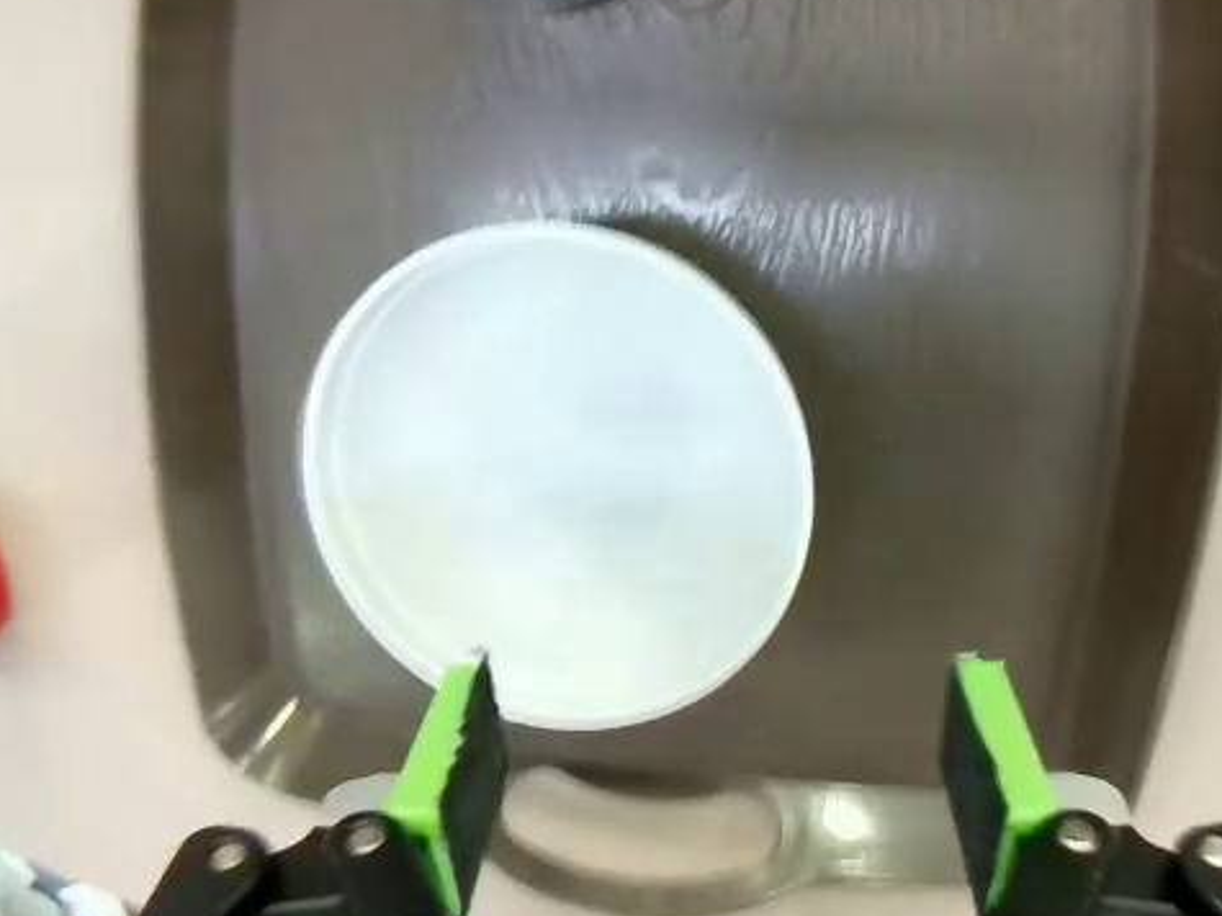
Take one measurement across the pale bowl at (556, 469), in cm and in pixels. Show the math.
Physical size: about 11.4 cm
Edges: (316, 362), (797, 580)
Size in the image = sqrt((797 - 316)^2 + (580 - 362)^2) = 528 px
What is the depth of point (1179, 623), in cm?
22.1
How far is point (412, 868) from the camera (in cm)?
8.7
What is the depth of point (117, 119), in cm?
24.2
